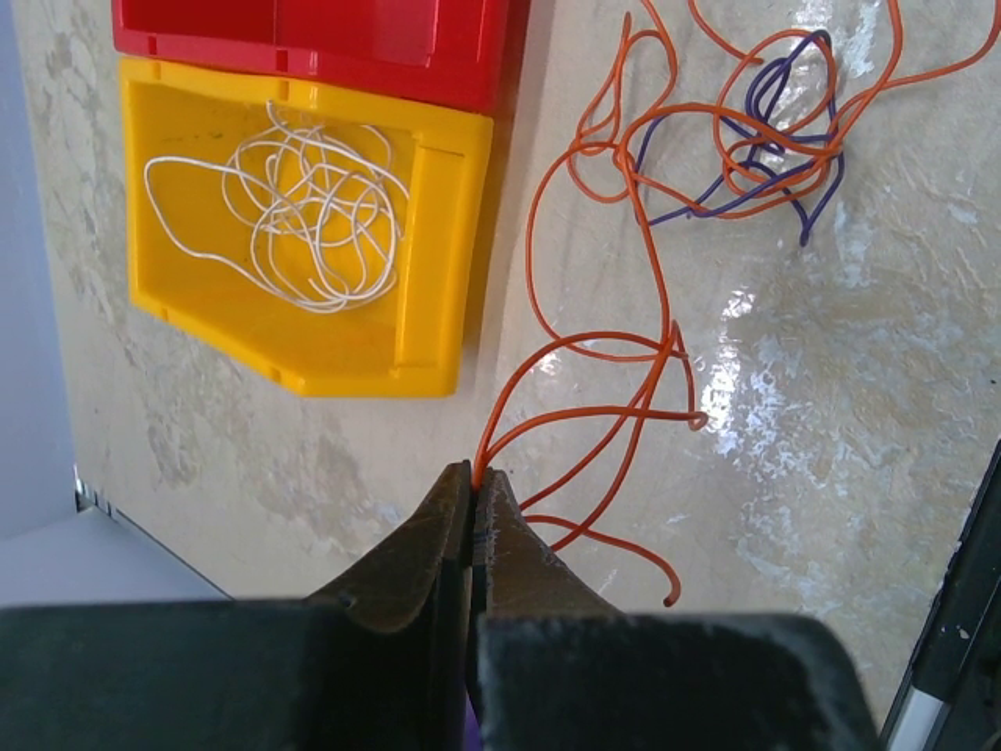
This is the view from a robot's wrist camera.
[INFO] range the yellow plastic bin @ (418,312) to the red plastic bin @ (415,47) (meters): 0.13
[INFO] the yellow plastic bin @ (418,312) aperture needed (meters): 0.12
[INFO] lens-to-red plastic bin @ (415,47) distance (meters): 0.28
